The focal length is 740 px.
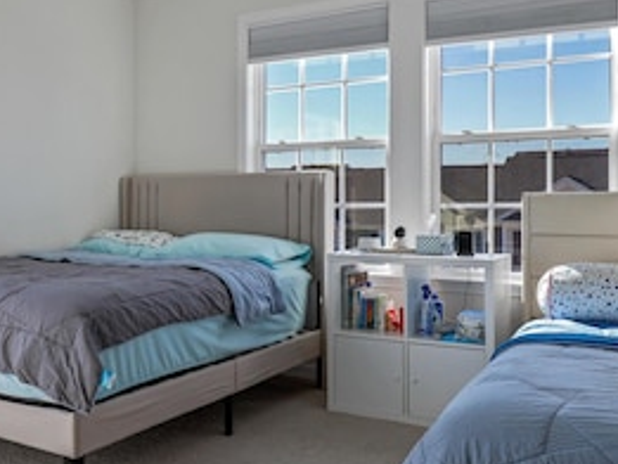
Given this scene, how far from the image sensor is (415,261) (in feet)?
12.7

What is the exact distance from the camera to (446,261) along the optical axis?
3787 millimetres

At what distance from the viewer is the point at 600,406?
1911 mm

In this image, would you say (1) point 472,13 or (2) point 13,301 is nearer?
(2) point 13,301

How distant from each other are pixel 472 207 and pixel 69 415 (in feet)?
8.44

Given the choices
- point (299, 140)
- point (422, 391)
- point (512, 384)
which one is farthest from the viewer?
point (299, 140)

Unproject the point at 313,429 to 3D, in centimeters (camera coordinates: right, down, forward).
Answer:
(0, 94, 362)

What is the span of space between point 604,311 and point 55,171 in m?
3.10

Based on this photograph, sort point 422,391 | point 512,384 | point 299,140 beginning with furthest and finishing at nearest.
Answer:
point 299,140 → point 422,391 → point 512,384

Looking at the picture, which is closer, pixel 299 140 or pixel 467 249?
pixel 467 249

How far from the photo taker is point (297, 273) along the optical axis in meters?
4.11

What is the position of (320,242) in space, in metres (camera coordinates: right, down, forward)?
(0.05, 0.06, 4.42)

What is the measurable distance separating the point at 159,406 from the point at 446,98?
2.45 metres

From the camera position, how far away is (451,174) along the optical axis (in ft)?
14.1

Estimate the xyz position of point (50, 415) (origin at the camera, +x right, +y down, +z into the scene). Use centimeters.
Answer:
(-91, 65, 253)

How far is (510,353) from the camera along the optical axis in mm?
2613

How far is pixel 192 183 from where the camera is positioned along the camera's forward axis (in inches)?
188

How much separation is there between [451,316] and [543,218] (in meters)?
0.76

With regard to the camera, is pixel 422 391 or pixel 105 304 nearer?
pixel 105 304

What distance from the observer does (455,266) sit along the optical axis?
12.5 feet

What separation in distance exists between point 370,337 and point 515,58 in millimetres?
1696

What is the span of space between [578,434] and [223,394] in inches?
72.4

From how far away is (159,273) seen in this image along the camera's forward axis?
3.26 m
